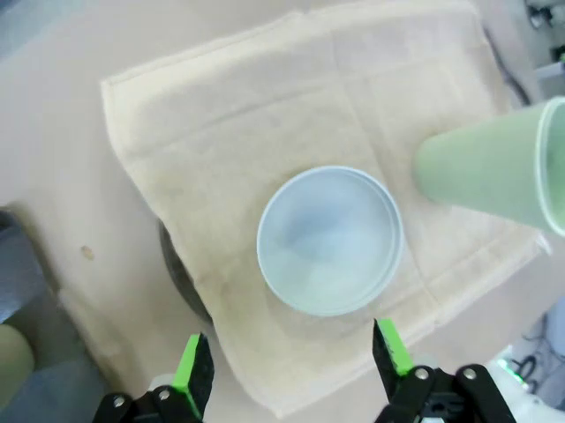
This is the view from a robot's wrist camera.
I'd like the distance from the camera to pixel x=178, y=400. I need it in cm. Roughly is fine. Use a full sentence.

From the lens, pixel x=178, y=400 is about 10cm away.

Which sits closer to the camera, pixel x=125, y=397 or pixel x=325, y=47, in this frame? Use a full sentence.

In the comparison between pixel x=125, y=397 and pixel x=325, y=47, the closer to the camera is pixel x=125, y=397.

Estimate depth: pixel x=109, y=348. I need it in cm. Roughly is fine. Use a full sentence.

Relative to the camera, pixel x=109, y=348 sits at a depth of 26cm.

What's the distance to pixel x=490, y=325 from the camera position (cm)? Roughly is fine. Use a full sentence.

Pixel x=490, y=325 appears at a camera distance of 38cm.

At what distance from the camera does pixel x=214, y=274 appear (cm)? Roughly is fine. Use a full sentence.

The scene depth at pixel x=214, y=274 is 26cm.

What's the distance to pixel x=342, y=76 from the camera position (cm)? Roughly is fine. Use a full sentence.

The distance from the camera to pixel x=342, y=76 is 27cm.

Give an estimate of the distance between pixel x=125, y=397 and pixel x=178, y=400. I need it in cm. Roughly is fine. Use a full sentence.

Pixel x=178, y=400 lies at a distance from pixel x=125, y=397 of about 2cm.

